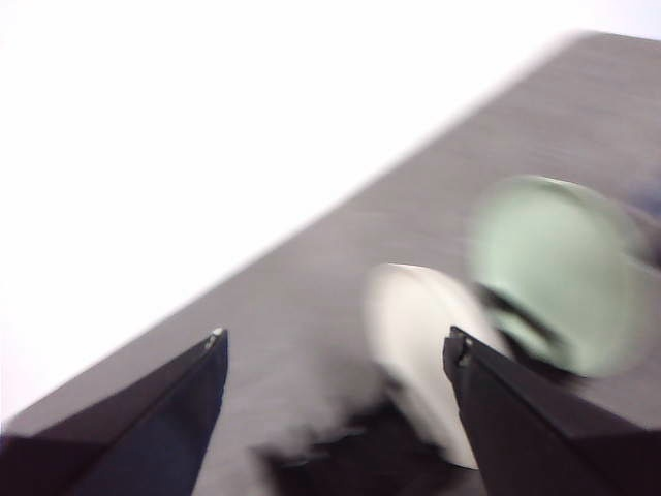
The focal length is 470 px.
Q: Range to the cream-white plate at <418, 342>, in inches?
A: 20.5
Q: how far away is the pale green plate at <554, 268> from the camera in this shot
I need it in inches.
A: 20.2
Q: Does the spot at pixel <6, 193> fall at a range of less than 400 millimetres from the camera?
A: No.
